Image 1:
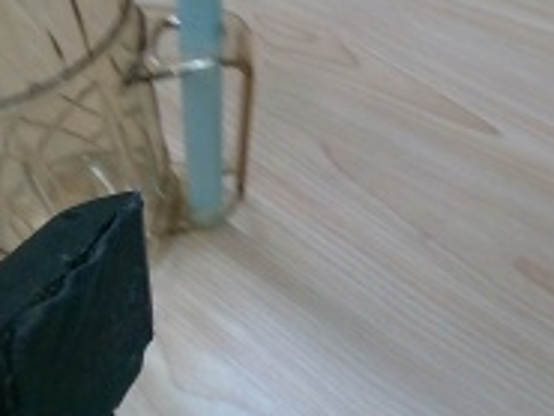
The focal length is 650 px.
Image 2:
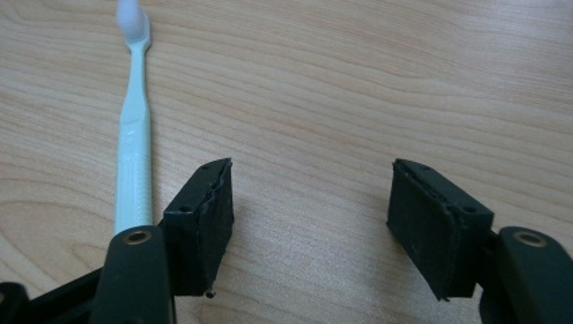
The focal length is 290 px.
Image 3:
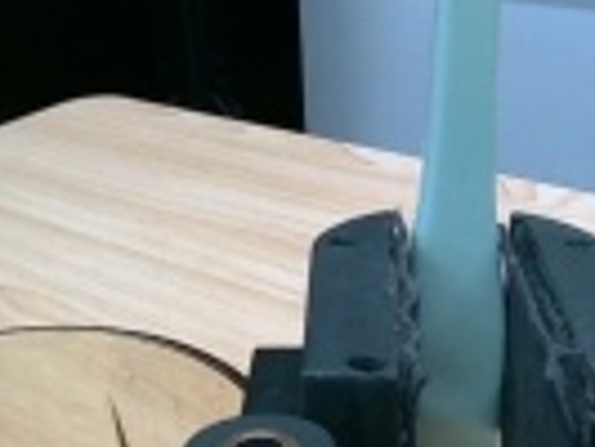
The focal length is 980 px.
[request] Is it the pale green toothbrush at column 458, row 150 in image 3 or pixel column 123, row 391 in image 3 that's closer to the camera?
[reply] The pale green toothbrush at column 458, row 150 in image 3.
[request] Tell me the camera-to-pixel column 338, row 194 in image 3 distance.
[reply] 427 millimeters.
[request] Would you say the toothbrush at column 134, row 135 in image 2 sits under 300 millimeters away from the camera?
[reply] Yes.
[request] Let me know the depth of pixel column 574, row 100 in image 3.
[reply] 1459 millimeters.
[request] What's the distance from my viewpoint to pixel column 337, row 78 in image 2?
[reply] 144 millimeters.
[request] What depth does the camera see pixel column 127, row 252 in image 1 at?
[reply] 90 millimeters.
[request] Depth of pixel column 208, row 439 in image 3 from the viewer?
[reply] 73 millimeters.
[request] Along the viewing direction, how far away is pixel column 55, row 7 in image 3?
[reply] 1509 millimeters.
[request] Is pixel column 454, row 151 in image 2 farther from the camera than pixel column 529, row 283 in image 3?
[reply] Yes.
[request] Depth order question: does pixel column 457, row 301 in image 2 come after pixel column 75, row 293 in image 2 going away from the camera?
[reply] Yes.
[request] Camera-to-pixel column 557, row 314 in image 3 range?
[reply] 89 millimeters.
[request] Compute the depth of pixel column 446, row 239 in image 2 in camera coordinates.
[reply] 66 millimeters.
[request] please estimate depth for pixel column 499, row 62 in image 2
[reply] 150 millimeters.
